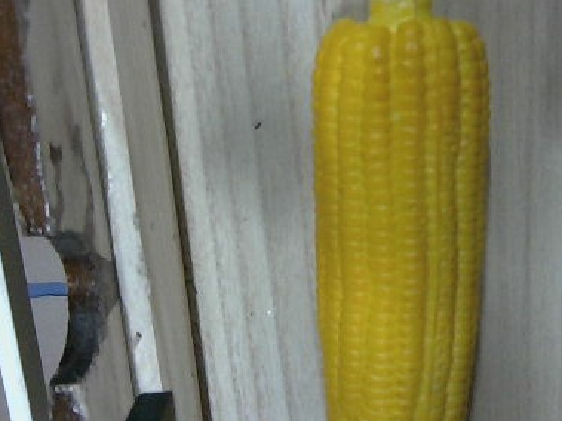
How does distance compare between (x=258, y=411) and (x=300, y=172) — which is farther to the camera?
(x=258, y=411)

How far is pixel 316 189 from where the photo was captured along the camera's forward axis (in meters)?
0.22

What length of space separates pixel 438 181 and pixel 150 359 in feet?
0.33

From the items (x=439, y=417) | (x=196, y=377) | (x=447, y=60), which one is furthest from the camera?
(x=196, y=377)

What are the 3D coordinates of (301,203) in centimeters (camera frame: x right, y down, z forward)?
(0.7, -0.2, 23.0)

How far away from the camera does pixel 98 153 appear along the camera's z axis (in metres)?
0.19

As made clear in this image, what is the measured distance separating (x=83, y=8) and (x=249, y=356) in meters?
0.13

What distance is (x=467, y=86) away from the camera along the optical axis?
0.642 ft

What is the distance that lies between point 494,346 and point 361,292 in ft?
0.20

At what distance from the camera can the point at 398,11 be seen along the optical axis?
0.655ft

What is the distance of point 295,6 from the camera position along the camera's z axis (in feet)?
0.70

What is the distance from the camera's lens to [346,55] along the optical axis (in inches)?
7.69

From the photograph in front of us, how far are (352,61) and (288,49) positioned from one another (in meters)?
0.03

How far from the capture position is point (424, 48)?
19.0 cm

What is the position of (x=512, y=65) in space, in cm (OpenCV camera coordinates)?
(7.4, -4.6, 21.4)

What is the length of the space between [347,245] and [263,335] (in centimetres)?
5.6

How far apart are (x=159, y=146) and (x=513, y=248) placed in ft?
0.40

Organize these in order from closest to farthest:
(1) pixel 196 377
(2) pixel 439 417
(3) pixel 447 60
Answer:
1. (3) pixel 447 60
2. (2) pixel 439 417
3. (1) pixel 196 377

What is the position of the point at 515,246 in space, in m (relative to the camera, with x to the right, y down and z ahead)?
(0.079, 0.012, 0.229)

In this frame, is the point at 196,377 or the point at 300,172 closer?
the point at 300,172

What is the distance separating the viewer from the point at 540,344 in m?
0.24

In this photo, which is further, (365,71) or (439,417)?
(439,417)

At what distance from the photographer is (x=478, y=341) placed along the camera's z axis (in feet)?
0.78
